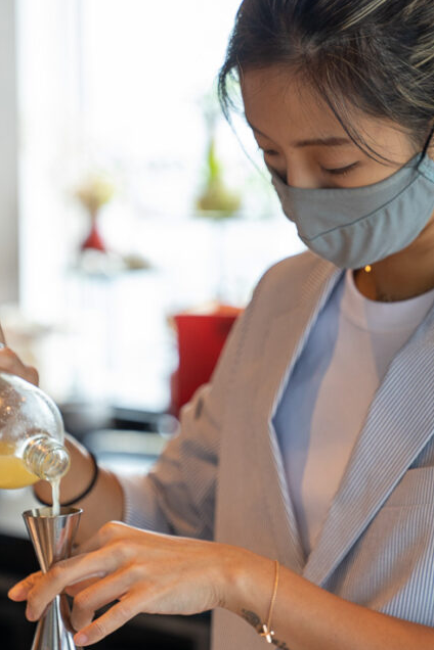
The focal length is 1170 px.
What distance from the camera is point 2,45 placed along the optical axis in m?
2.90

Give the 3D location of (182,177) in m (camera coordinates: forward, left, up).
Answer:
(3.74, 0.11, 0.47)

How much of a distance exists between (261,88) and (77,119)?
290 cm

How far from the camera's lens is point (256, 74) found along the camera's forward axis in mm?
1120

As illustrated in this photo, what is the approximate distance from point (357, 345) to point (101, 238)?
7.59 ft

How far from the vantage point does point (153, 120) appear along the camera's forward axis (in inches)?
148

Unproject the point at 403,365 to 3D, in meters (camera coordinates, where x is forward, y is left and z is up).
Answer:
(1.19, -0.19, -0.04)

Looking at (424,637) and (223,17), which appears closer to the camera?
(424,637)

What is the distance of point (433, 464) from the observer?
1137 mm

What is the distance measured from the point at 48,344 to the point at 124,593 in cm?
168

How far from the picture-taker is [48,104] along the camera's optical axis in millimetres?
3961

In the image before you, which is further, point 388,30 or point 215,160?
point 215,160

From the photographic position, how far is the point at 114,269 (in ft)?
11.8

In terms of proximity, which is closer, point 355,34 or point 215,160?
point 355,34

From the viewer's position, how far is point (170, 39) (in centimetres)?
370

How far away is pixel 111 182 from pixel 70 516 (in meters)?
2.82

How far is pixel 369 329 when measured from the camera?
1.29 metres

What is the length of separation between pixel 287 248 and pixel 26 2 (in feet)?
3.97

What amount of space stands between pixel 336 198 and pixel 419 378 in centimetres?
20

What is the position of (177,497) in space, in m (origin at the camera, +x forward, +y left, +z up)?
(1.47, 0.05, -0.22)

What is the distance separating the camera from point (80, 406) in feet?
8.21

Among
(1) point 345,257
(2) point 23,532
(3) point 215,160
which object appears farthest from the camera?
(3) point 215,160

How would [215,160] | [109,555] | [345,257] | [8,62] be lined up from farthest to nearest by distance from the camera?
[215,160] → [8,62] → [345,257] → [109,555]
